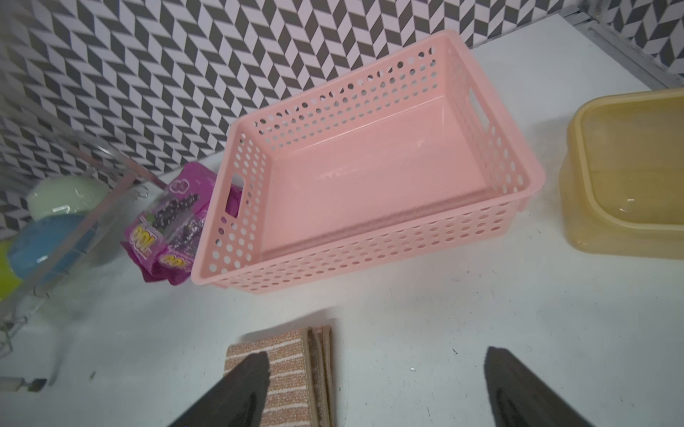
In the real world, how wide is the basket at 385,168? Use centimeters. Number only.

33.9

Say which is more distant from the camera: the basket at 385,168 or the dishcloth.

basket

